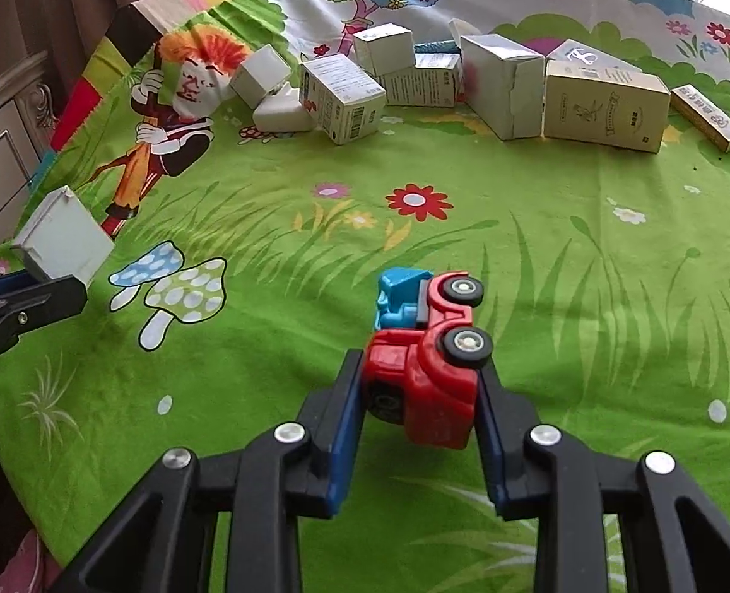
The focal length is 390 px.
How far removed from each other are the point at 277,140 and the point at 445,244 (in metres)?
0.20

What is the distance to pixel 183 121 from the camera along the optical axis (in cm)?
32.5

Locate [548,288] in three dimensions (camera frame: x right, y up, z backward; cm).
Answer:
(8.2, 0.3, -16.2)

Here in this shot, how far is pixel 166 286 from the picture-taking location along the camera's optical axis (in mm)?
204

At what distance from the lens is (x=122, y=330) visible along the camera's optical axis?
0.600 feet

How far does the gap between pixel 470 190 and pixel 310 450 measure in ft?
0.61

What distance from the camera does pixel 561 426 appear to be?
0.395 ft

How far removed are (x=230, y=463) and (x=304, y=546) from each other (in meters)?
0.06

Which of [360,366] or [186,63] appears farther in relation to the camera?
[186,63]

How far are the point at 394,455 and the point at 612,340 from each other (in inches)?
3.90

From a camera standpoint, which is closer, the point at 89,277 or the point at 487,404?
the point at 487,404

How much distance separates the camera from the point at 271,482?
7.0 cm

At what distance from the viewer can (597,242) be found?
0.17 meters

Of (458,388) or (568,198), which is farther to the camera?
(568,198)

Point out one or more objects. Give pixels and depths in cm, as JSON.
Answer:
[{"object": "red toy truck", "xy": [423, 371], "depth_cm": 9.8}]

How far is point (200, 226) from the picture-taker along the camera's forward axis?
24.3 centimetres

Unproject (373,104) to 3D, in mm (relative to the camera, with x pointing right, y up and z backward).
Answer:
(3, 141, -262)

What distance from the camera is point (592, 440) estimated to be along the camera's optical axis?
4.47 inches
